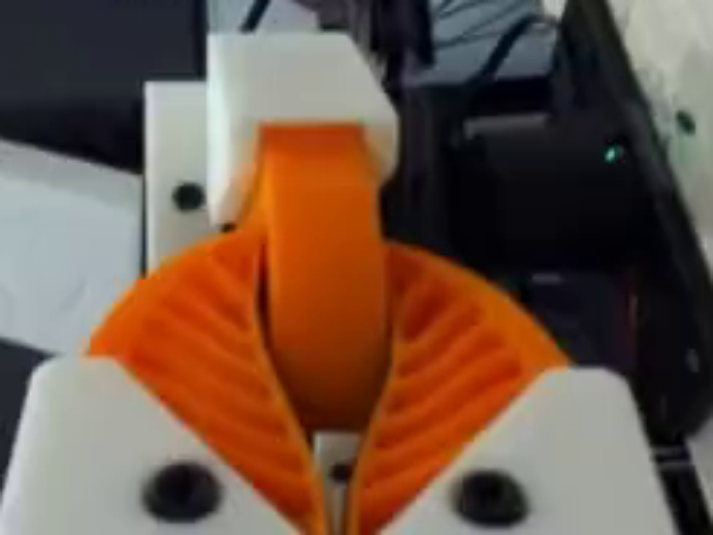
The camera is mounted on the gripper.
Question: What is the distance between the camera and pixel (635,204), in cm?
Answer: It's roughly 43.0 cm from the lens.

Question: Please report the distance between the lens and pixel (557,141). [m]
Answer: Roughly 0.434 m.

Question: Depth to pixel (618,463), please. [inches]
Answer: Roughly 5.6 in from the viewpoint.

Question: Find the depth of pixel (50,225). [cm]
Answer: Its depth is about 30.4 cm.

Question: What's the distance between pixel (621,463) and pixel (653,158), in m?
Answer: About 0.304 m apart.

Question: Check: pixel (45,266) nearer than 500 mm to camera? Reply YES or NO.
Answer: YES

